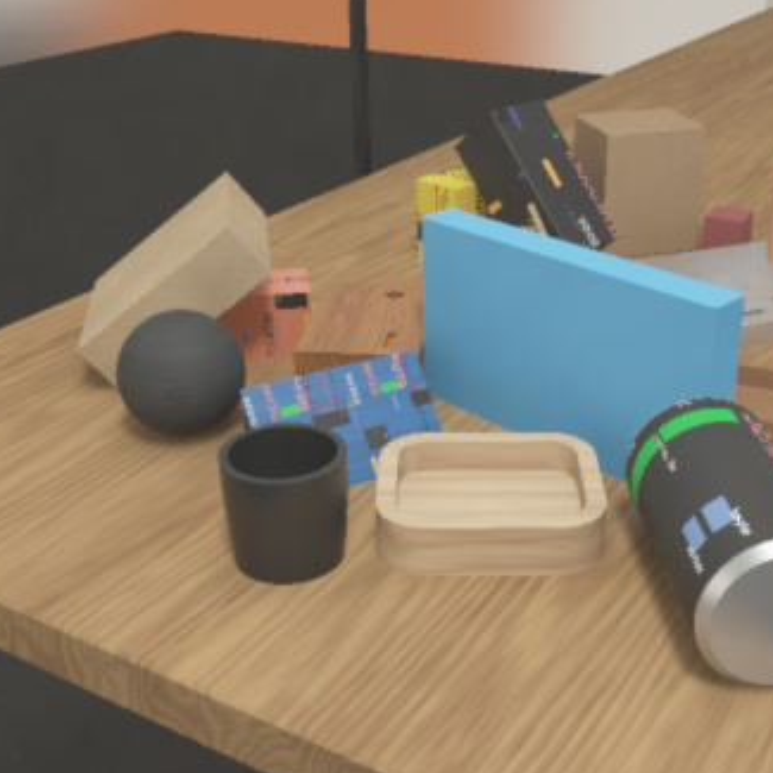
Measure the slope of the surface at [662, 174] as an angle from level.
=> 90 degrees
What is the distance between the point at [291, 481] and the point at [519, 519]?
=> 0.099 meters
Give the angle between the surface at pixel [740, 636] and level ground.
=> 90 degrees
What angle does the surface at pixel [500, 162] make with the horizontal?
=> 90 degrees
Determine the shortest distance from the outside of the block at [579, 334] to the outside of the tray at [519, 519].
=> 0.017 meters
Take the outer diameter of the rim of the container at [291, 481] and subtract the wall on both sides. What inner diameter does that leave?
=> 0.047 meters
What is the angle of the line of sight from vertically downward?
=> 65 degrees
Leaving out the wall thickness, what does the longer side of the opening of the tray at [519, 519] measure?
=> 0.084 meters
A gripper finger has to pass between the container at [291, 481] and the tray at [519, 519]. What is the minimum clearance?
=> 0.012 meters
